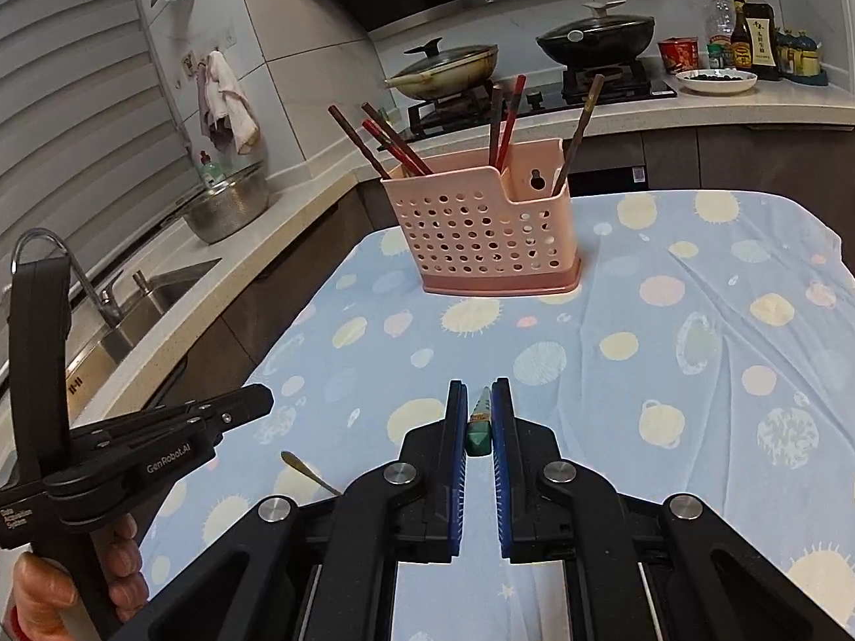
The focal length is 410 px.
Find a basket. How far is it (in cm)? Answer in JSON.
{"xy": [483, 234], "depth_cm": 39.8}
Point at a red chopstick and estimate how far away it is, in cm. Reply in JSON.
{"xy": [519, 82], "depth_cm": 35.7}
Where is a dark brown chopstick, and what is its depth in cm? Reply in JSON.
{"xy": [600, 80], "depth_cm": 32.7}
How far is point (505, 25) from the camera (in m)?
1.129
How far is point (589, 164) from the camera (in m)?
0.806
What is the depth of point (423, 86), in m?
0.958
